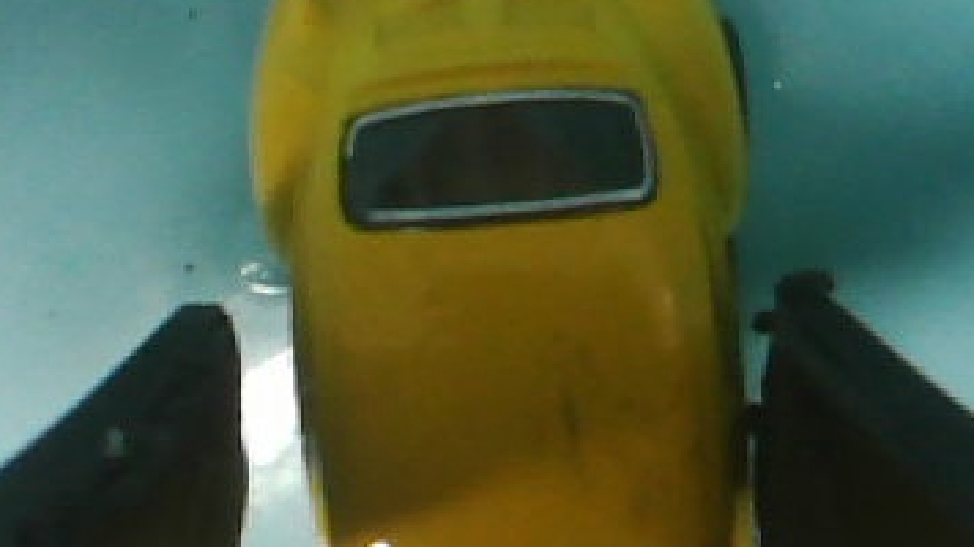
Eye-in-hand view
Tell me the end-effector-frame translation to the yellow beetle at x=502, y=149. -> Right: 0.002 m, up: 0.028 m and forward: 0.004 m.
